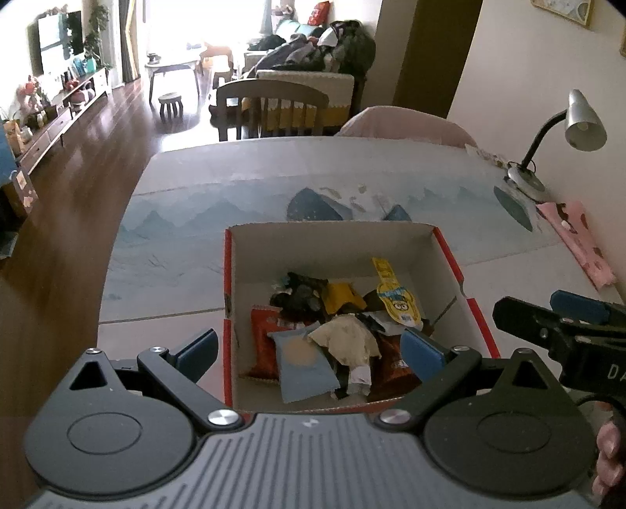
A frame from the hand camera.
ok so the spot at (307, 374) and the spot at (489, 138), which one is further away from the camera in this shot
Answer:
spot at (489, 138)
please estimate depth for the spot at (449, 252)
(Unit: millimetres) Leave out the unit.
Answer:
353
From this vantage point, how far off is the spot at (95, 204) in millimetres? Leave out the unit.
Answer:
1585
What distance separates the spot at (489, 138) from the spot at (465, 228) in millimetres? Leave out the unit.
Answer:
839
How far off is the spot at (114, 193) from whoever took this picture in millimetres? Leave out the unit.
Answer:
1668
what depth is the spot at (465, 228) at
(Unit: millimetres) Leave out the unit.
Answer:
574
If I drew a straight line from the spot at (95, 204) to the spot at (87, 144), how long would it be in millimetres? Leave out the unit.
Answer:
1172
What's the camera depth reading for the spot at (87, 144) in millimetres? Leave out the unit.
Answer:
2101
